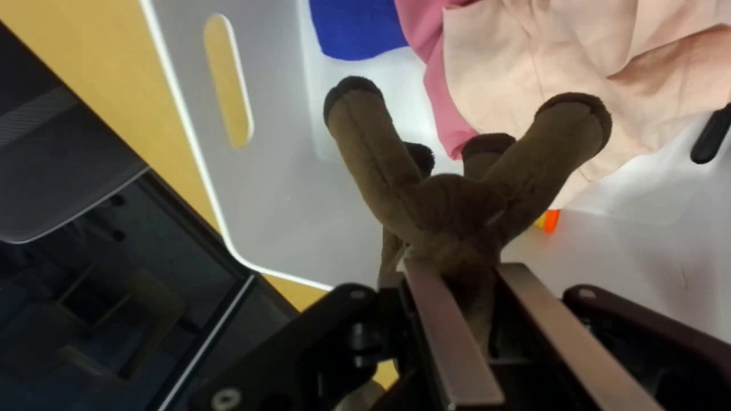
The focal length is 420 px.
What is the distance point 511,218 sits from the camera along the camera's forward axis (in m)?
0.133

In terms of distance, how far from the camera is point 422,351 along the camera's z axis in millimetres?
91

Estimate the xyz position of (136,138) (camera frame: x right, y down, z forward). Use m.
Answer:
(-0.319, -0.095, 0.580)

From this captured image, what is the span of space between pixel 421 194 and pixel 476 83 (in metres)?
0.200

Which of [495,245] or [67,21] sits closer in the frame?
[495,245]

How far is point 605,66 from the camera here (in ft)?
0.740

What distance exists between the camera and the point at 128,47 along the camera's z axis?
0.477 metres

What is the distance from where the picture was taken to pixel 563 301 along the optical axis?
0.406 ft

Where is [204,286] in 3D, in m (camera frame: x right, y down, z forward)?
(-1.018, 0.495, 2.619)

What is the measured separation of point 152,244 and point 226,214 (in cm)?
246.8

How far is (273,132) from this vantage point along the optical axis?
1.215ft

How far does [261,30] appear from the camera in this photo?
317 millimetres

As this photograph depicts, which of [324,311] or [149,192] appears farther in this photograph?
[149,192]

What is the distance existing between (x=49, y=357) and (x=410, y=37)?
3299mm

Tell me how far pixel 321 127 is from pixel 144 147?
30.3 centimetres

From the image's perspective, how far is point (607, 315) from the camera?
11.3cm

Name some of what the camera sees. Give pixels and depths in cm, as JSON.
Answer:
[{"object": "moose", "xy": [457, 208], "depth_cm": 13.1}]

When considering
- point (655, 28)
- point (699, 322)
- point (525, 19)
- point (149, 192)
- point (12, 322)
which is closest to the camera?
point (655, 28)
